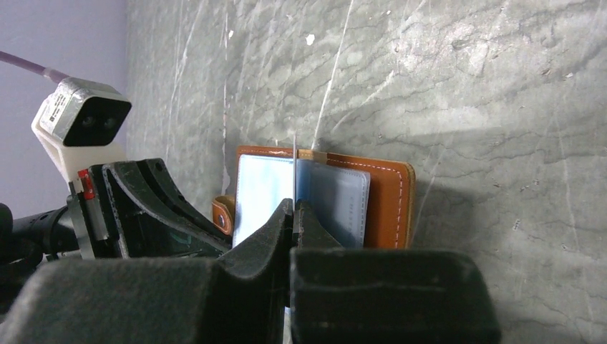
* **pixel x=426, y=143 camera distance:** 12.6 cm.
* **farther from camera (pixel x=431, y=61 vs pixel x=193, y=101):** Pixel x=193, y=101.
* **farther item, pixel x=512, y=203 vs pixel x=41, y=115:** Pixel x=41, y=115.
* **measured depth of pixel x=250, y=49:** 23.8 cm.
* **3D distance between pixel x=41, y=115 and pixel x=512, y=203:** 28.3 cm.
* **pixel x=418, y=169 distance from lens:** 12.9 cm.
